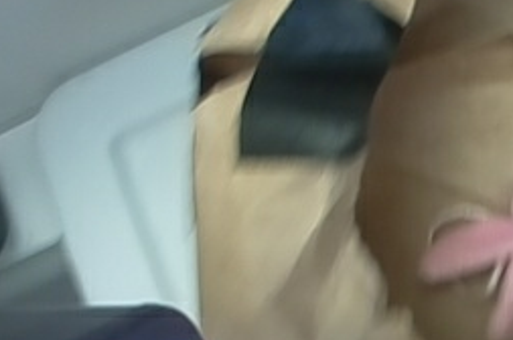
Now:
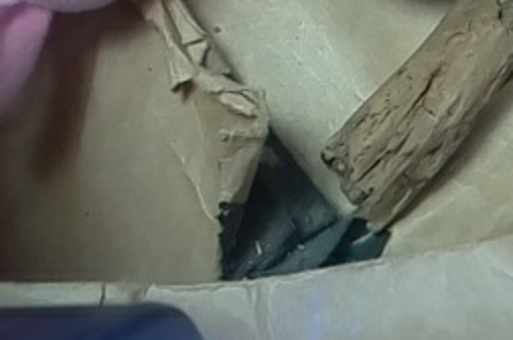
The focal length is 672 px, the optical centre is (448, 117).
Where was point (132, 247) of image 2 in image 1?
out of view
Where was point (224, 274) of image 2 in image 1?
out of view
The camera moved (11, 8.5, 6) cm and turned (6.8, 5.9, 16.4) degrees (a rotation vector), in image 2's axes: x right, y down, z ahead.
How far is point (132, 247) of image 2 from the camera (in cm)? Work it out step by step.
In image 1: out of view, so can't triangulate
Estimated depth ≈ 14.3 cm
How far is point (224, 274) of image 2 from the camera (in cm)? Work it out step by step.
In image 1: out of view, so can't triangulate
Estimated depth ≈ 14.0 cm
